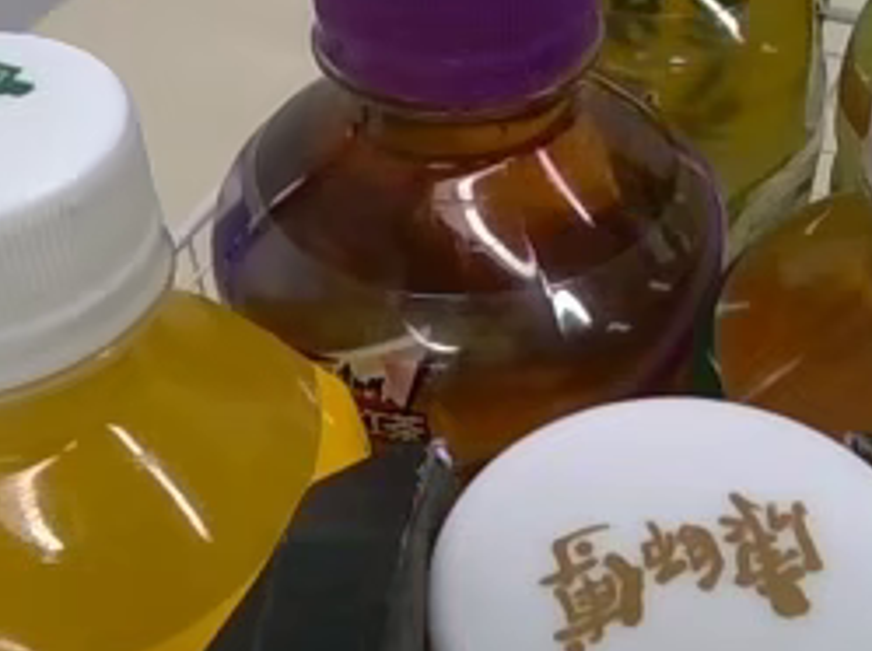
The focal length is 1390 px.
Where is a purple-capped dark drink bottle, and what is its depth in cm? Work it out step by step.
Position in the image: (460, 222)
Edge pixels: (216, 245), (604, 83)
Apparent span = √((604 − 216)² + (245 − 83)²) = 420 px
True span ≈ 5.2 cm
Distance = focal length × true span ÷ apparent span = 1390 × 5.2 ÷ 420 = 17.2 cm
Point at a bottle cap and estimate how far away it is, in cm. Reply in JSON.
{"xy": [691, 610], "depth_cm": 7.6}
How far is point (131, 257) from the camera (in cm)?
11.6
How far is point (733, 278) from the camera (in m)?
0.16
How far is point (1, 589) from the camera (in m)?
0.12
